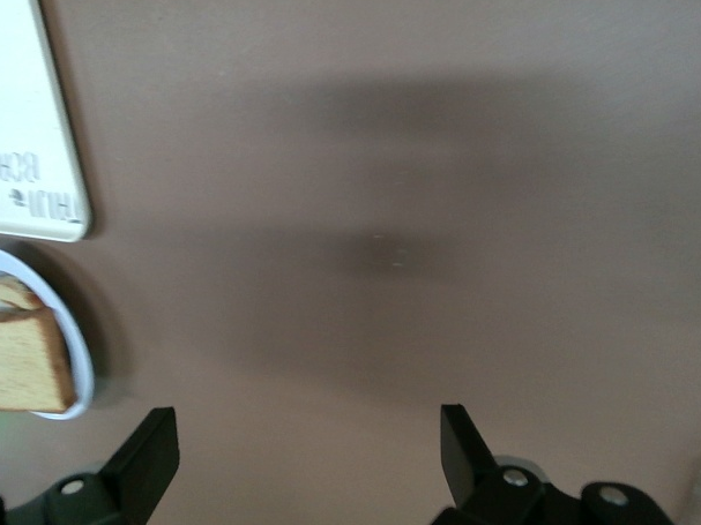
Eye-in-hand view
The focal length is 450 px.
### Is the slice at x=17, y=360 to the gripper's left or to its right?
left

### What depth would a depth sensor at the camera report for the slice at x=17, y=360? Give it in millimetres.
457

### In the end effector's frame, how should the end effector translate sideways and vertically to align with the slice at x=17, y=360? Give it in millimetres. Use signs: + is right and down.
(-319, 88)

